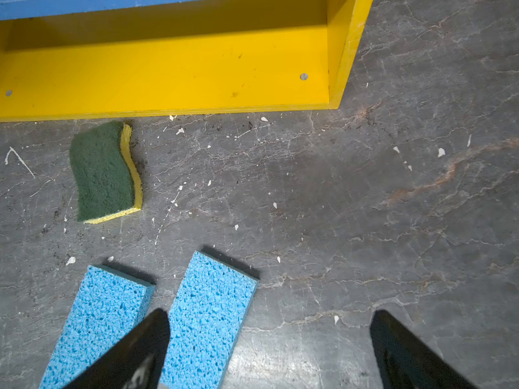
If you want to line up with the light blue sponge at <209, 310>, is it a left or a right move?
left
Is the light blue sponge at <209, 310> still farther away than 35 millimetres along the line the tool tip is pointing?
yes
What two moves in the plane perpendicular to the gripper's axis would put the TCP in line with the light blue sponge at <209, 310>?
67 millimetres to the left and 110 millimetres down
